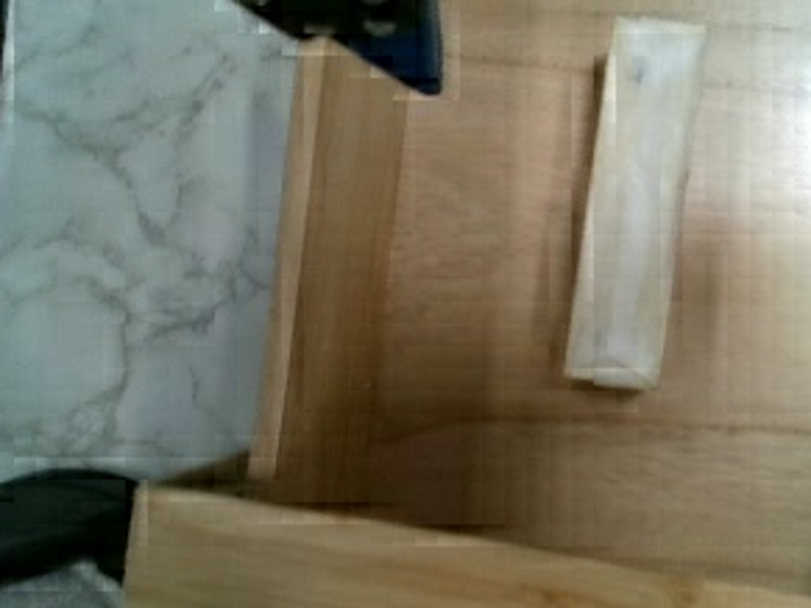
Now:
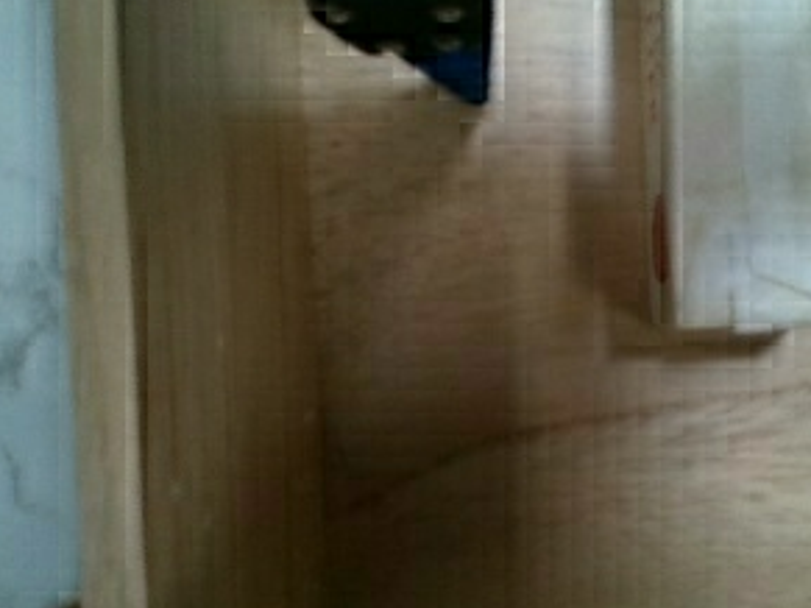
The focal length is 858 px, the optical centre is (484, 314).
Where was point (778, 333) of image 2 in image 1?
[643, 388]
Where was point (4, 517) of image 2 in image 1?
[184, 410]
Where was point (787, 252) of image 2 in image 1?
[629, 347]
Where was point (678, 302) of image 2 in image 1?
[567, 362]
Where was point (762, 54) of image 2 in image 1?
[635, 238]
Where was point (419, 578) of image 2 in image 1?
[413, 488]
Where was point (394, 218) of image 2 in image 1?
[435, 281]
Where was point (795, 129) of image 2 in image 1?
[645, 282]
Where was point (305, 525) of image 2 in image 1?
[354, 444]
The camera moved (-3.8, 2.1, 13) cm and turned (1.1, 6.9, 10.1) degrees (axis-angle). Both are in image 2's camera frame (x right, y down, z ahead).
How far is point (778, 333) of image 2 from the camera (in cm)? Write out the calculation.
In image 1: (643, 388)
Lens distortion: small
Without the rotation = (643, 388) rotated by (-1.1, -6.9, -10.1) degrees = (550, 384)
Parallax in x = 550 - 778 = -228 px
Pixels from centre = 550 - 484 = 66 px
Depth = (focal length * move right - pixels from centre * move ahead) / parallax = (858 * (-3.8) - 66 * 13) / (-228) = (-3260.4 - 858) / (-228) = -4118.4 / (-228) = 18.1 cm
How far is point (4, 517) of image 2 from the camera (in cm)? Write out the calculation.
In image 1: (184, 410)
Lens distortion: small
Without the rotation = (184, 410) rotated by (-1.1, -6.9, -10.1) degrees = (86, 495)
Parallax in x = 86 - 4 = 82 px
Pixels from centre = 86 - 484 = -398 px
Depth = (focal length * move right - pixels from centre * move ahead) / parallax = (858 * (-3.8) - (-398) * 13) / 82 = (-3260.4 - (-5174)) / 82 = 1913.6 / 82 = 23.3 cm
